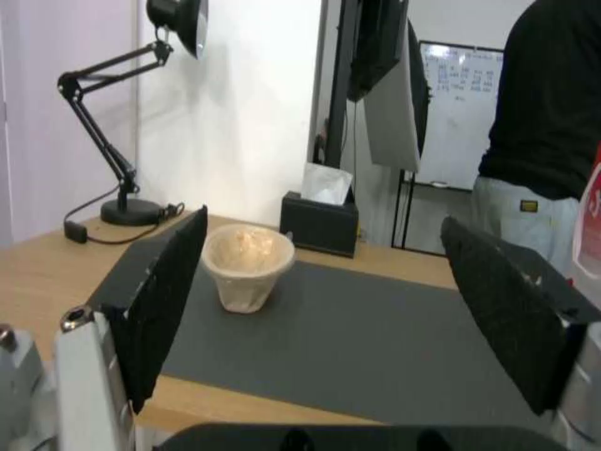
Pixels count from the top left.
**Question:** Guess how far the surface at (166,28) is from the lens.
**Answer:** about 73.8 centimetres

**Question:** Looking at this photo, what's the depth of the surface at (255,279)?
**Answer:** about 41.8 centimetres

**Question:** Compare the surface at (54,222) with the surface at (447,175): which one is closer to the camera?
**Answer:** the surface at (54,222)

